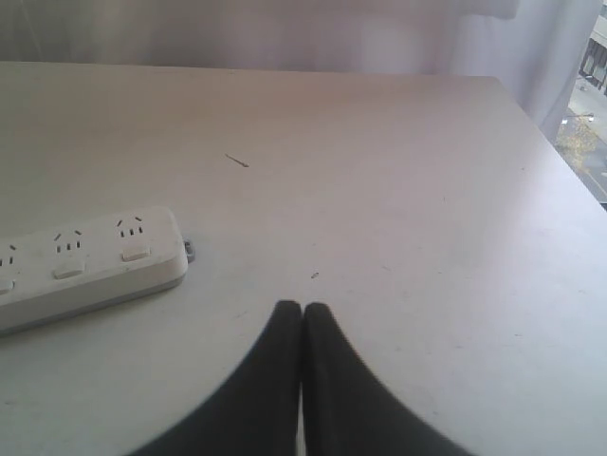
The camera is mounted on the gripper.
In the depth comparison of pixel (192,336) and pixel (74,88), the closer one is pixel (192,336).
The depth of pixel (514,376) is 10.9 in.
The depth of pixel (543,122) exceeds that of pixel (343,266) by 15.2 in.
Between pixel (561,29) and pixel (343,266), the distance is 21.2 in.
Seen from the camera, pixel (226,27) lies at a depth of 27.5 in.
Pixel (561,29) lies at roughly 26.0 in from the camera.
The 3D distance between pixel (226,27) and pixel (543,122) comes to 20.1 in.
